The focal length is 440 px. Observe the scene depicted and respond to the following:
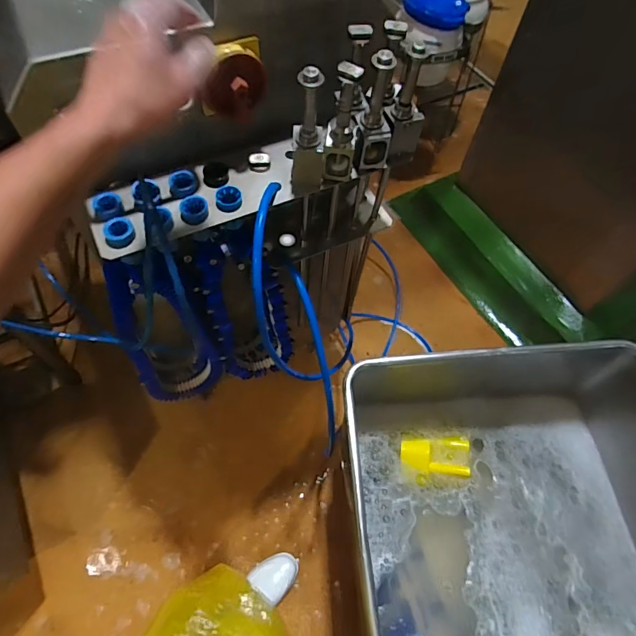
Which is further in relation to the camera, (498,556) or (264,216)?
(498,556)

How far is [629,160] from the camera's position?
4.699 feet

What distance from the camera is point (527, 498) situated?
3.475 ft

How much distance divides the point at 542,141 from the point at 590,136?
0.18m

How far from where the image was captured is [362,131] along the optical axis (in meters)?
0.62

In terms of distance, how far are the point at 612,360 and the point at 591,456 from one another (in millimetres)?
278

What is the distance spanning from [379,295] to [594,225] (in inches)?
32.85

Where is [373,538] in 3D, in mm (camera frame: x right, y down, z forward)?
(128, 509, 1015)

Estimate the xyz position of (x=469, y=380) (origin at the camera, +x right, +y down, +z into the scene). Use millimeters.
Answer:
(417, 171, 1209)

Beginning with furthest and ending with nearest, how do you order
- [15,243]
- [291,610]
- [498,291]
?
[498,291] > [291,610] > [15,243]

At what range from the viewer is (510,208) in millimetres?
1883

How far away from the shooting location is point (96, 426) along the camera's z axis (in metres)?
1.54

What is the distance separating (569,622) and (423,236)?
1494 mm

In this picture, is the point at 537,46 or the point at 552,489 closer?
the point at 552,489

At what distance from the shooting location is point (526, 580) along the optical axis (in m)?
0.97

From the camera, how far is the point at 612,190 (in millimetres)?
1526

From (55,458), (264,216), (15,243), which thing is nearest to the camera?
(15,243)

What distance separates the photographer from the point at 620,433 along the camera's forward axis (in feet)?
3.34

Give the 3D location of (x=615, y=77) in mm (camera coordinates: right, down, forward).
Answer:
(906, -734, 1344)

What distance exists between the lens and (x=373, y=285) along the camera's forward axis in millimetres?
1858

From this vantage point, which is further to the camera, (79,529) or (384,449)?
(79,529)

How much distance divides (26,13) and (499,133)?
5.500 ft

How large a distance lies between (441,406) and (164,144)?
0.98 metres
